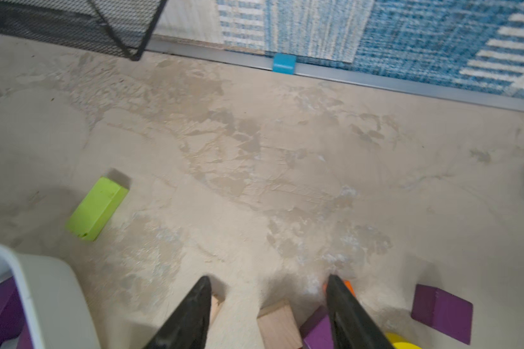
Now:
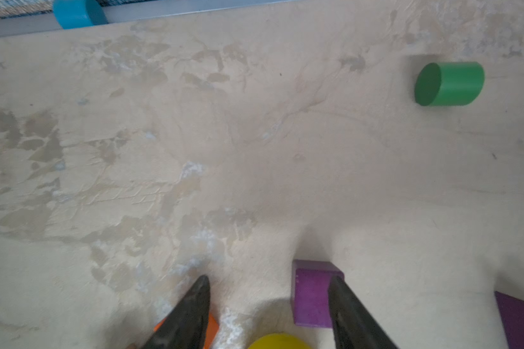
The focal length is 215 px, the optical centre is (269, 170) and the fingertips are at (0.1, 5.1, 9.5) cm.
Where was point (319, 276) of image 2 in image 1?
[455, 301]
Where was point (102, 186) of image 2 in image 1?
[283, 181]
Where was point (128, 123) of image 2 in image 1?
[307, 145]
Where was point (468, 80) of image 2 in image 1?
out of view
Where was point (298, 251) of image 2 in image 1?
[421, 279]
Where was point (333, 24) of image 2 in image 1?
[468, 124]
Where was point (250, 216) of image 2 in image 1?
[387, 240]
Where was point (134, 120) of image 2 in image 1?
[312, 144]
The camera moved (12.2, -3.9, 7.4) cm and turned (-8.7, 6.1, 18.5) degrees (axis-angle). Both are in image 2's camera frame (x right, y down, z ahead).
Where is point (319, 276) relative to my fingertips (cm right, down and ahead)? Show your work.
In image 1: (455, 301)
Lens distortion: small
Corrected for the turn = (455, 301) rotated by (8.7, -6.1, -18.5) degrees = (432, 200)
Shift in x = 432 - 319 = 113 px
Pixels from centre = 432 - 269 = 163 px
Depth = (focal length · move right - pixels from centre · move ahead) / shift = (215 · 12.2 - 163 · 7.4) / 113 = (2623 - 1206.2) / 113 = 1416.8 / 113 = 12.5 cm
Right of the camera ≈ 2.9 cm
Down from the camera ≈ 5.8 cm
From the fingertips = (right, down, depth) - fingertips = (2.9, 5.8, 12.5) - (0.1, 5.1, 9.5) = (2.8, 0.7, 3.0) cm
If I closed now, would that point be between the fingertips? no
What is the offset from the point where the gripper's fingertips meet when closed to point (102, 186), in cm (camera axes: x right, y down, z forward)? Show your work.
In image 1: (283, 181)
Lens distortion: small
Corrected for the turn = (283, 181) rotated by (8.7, -6.1, -18.5) degrees = (258, 147)
Shift in x = 258 - 102 = 156 px
Pixels from centre = 258 - 269 = -11 px
Depth = (focal length · move right - pixels from centre · move ahead) / shift = (215 · 12.2 - (-11) · 7.4) / 156 = (2623 - (-81.4)) / 156 = 2704.4 / 156 = 17.3 cm
Right of the camera = (x - centre x) · depth / focal length = (102 - 269) · 17.3 / 215 = -13.4 cm
Down from the camera = (y - centre y) · depth / focal length = (186 - 170) · 17.3 / 215 = 1.3 cm
From the fingertips = (right, down, depth) - fingertips = (-13.4, 1.3, 17.3) - (0.1, 5.1, 9.5) = (-13.5, -3.8, 7.8) cm
If I closed now, would that point be between the fingertips? no
